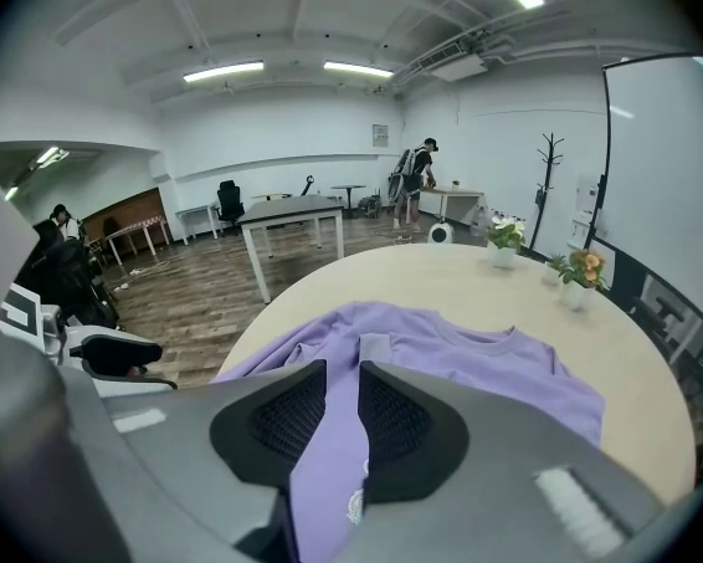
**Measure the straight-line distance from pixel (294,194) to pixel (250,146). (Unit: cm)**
roughly 148.1 centimetres

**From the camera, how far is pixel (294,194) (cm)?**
roughly 401.9 centimetres

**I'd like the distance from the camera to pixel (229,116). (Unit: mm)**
roughly 2636 millimetres

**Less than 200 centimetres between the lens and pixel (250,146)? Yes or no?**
no

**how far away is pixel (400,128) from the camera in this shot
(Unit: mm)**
roughly 3959 millimetres

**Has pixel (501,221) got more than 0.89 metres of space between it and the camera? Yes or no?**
no

